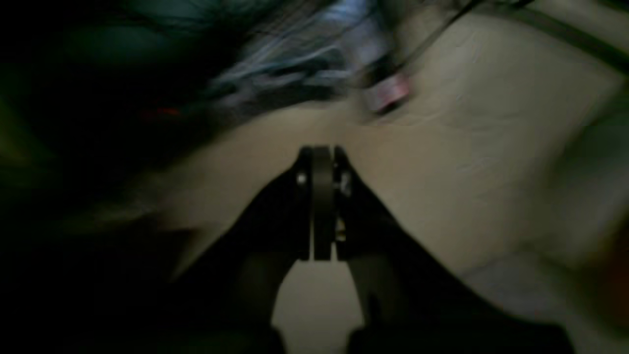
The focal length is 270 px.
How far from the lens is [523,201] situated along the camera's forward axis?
27.7 cm

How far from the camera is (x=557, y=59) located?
234 millimetres
